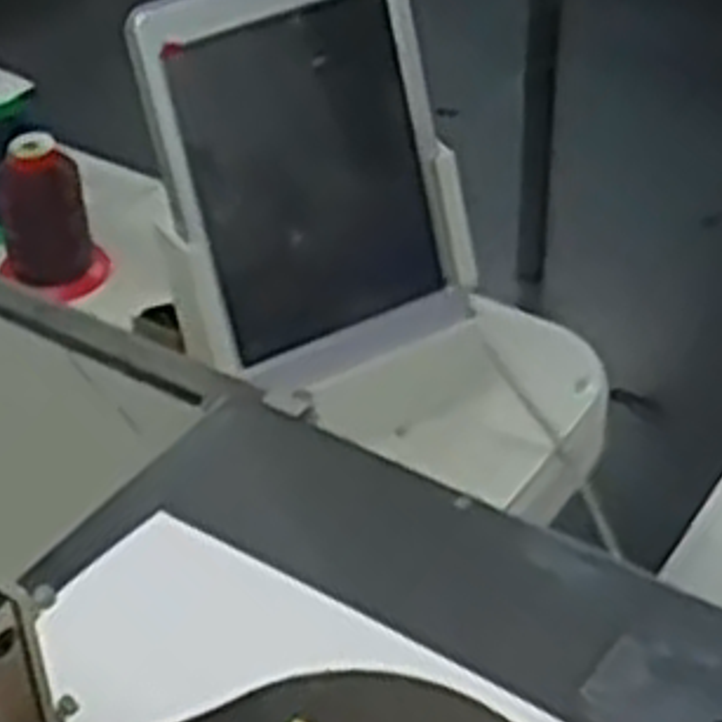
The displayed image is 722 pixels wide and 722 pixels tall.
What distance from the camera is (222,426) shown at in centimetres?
64.7

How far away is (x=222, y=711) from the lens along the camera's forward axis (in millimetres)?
533

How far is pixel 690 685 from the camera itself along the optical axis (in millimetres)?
546

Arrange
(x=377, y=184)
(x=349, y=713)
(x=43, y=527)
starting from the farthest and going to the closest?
(x=377, y=184) > (x=43, y=527) > (x=349, y=713)

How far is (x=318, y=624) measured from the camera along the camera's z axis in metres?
0.571

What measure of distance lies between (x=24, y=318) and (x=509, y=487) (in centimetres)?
27.1

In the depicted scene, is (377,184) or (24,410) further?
(377,184)

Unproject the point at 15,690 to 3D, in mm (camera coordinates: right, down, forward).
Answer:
(-106, 101, 467)

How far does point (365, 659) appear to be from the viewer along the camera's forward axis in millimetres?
555

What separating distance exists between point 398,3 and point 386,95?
0.156 ft

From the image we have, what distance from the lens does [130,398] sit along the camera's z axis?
694 millimetres

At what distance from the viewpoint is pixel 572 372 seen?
86.1cm

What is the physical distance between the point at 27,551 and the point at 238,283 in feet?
0.679

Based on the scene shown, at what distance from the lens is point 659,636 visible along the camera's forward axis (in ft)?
1.856

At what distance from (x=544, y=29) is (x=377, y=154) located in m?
1.544

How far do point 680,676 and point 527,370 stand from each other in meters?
0.321

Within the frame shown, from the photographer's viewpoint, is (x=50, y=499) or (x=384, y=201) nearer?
(x=50, y=499)

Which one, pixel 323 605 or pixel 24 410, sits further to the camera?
pixel 24 410

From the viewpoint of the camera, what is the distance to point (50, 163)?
0.931m

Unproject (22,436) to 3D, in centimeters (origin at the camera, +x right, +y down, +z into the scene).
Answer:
(-14.9, 3.3, 67.1)

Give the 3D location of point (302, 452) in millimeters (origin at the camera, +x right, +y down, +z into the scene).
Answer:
(-25, 39, 648)

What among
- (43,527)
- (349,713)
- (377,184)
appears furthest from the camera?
(377,184)

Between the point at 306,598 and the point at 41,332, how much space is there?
231mm
